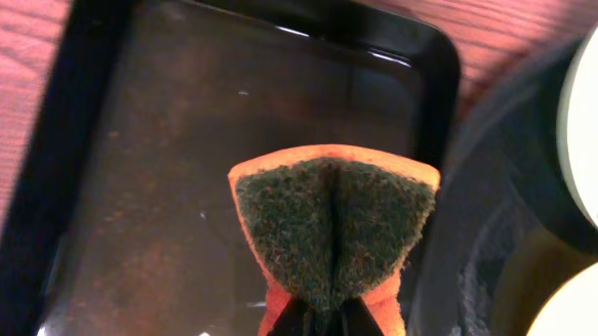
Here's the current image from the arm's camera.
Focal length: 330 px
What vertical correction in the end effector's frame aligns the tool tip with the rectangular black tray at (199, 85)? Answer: up by 0.040 m
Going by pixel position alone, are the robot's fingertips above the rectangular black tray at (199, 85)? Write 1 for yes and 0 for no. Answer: 0
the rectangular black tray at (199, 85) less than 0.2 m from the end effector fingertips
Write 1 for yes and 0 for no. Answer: 1
